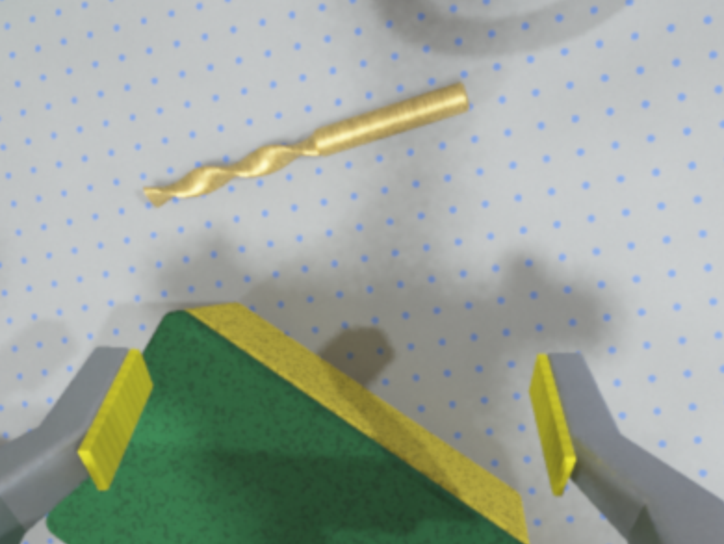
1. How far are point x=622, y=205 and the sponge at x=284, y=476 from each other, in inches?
Approx. 4.4 in
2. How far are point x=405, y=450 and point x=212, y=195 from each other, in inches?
Approx. 3.7 in
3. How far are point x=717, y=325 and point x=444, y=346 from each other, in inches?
Approx. 2.9 in
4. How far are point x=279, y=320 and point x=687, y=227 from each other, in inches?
Approx. 4.6 in
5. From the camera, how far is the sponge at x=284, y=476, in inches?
Approx. 5.3 in
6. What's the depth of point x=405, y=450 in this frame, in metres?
Approx. 0.140 m
